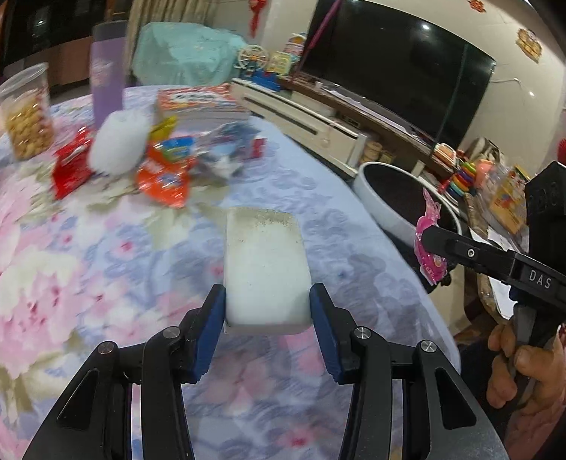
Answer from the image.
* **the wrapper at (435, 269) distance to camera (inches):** 5.3
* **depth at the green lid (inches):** not in view
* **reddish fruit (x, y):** reddish fruit not visible
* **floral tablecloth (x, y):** (71, 270)
